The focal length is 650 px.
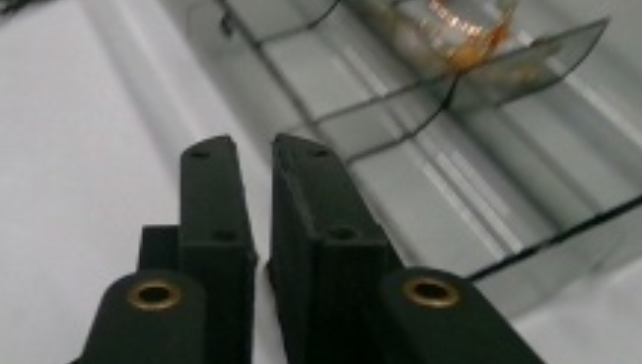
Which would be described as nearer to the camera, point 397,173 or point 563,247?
point 563,247

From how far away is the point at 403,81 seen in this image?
0.218 metres

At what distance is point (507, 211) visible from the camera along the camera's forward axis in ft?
0.649

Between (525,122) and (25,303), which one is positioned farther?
(525,122)

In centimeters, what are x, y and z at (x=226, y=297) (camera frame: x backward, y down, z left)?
(-7.3, 1.3, 1.1)

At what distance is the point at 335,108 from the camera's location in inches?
8.45

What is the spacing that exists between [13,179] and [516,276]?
5.41 inches

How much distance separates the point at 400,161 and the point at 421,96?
21 millimetres

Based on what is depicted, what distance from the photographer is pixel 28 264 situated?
165mm

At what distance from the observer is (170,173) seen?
191 mm

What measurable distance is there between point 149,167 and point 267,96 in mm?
48

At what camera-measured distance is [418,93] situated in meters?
0.192

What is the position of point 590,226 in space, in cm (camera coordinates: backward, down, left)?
(-14.4, 0.9, -5.4)

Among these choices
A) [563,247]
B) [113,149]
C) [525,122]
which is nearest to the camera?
[563,247]

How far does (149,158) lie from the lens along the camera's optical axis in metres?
0.192

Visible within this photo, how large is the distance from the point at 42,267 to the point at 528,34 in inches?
7.30

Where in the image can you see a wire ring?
(465, 13)

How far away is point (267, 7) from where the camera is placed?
0.216m
